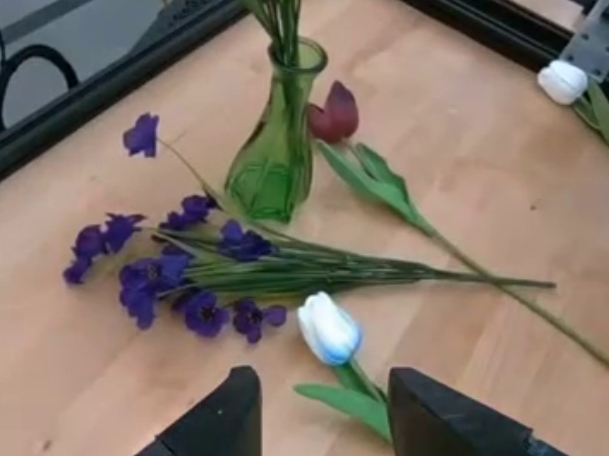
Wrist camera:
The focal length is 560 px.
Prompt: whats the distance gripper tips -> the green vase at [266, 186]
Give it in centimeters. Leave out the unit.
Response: 32.4

